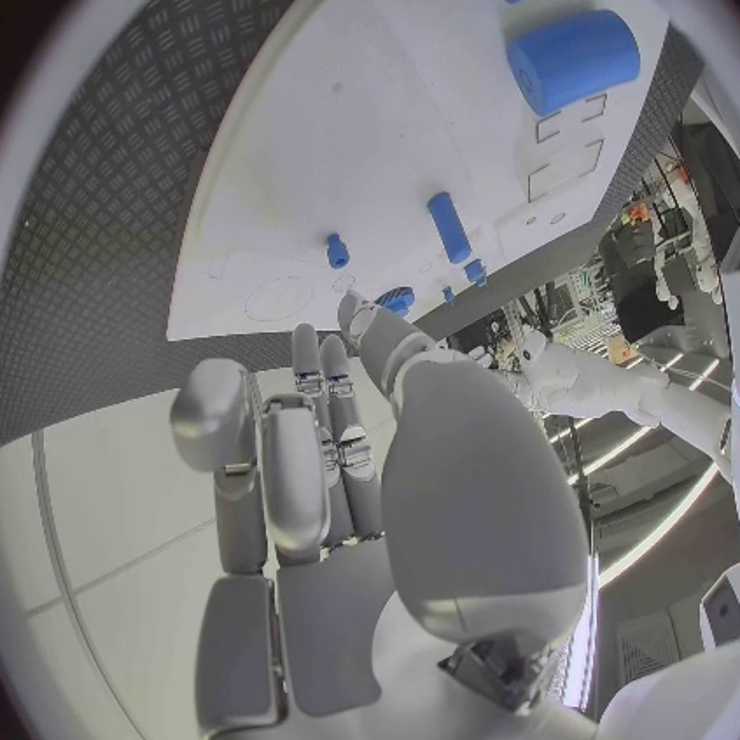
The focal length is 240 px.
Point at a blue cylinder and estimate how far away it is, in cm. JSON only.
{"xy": [441, 210], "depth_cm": 13.7}
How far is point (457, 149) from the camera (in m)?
0.113
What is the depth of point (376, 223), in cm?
15.6
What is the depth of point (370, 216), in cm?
14.6
